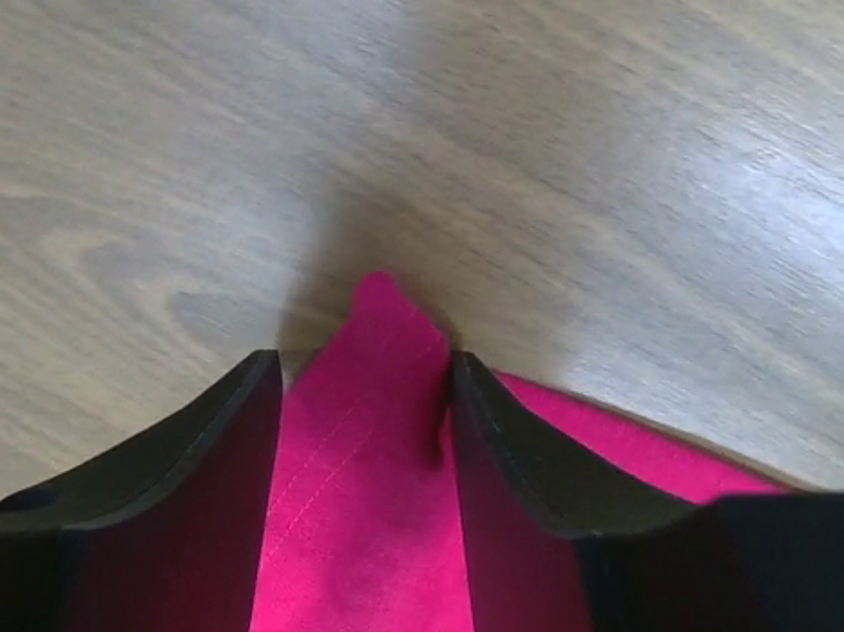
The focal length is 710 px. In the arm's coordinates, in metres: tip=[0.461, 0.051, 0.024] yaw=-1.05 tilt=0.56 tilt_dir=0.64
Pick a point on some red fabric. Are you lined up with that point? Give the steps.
Red fabric: pixel (361, 623)
Where the gripper would land: (365, 357)
Error right in the picture ≈ -0.004 m
Error up in the picture ≈ -0.081 m
Picture right, in the arm's axes = (cos(yaw), sin(yaw)) = (cos(-1.05), sin(-1.05)) = (0.498, -0.867)
Picture up, in the arm's axes = (-sin(yaw), cos(yaw)) = (0.867, 0.498)
Move = error right × picture right + error up × picture up = -0.004 × (0.498, -0.867) + (-0.081) × (0.867, 0.498) = (-0.072, -0.037) m
New position = tip + move = (0.461, 0.051) + (-0.072, -0.037) = (0.389, 0.014) m
Length of the move = √((-0.072)² + (-0.037)²) = 0.081 m
Lined up (within 0.02 m)? 0.081 ≥ 0.02, so no
